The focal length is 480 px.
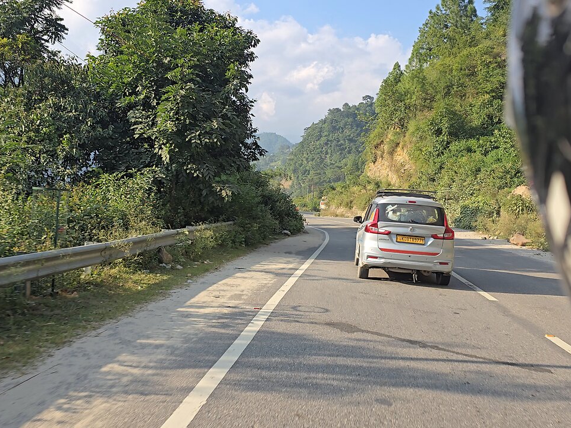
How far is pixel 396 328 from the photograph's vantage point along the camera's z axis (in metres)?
6.25

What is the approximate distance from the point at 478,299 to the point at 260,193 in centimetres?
1533

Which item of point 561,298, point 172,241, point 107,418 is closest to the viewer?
point 107,418

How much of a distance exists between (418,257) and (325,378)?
5.55m

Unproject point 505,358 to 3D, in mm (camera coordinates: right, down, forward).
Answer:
(2314, 1527, 5238)

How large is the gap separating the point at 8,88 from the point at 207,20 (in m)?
6.90

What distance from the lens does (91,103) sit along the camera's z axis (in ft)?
43.1

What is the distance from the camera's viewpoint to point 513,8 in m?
1.37

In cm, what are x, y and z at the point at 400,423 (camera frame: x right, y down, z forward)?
(83, 153, 354)

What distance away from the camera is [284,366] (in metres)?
4.58

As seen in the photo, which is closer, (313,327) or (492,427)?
(492,427)

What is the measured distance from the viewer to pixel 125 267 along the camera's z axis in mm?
9323

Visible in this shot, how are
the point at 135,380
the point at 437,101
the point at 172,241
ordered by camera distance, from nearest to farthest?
the point at 135,380, the point at 172,241, the point at 437,101

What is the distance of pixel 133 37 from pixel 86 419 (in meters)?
11.9

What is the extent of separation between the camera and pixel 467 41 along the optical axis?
182 ft

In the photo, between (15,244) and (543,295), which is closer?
(15,244)

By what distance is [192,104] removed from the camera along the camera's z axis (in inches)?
484

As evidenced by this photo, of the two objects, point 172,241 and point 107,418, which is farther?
point 172,241

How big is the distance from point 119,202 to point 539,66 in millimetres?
10487

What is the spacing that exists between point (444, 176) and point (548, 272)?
1336 inches

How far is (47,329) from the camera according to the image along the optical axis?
5389 millimetres

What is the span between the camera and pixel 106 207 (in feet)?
33.4

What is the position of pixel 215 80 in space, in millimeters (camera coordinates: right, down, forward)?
(-2102, -3998, 14189)
